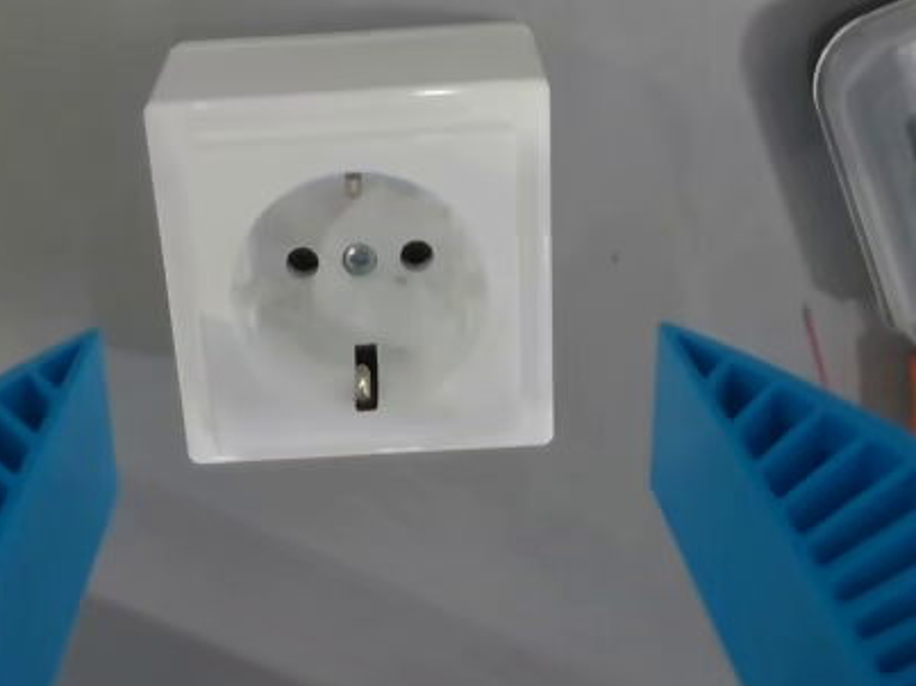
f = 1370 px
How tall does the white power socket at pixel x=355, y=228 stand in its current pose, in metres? Its top is 0.050 m up.
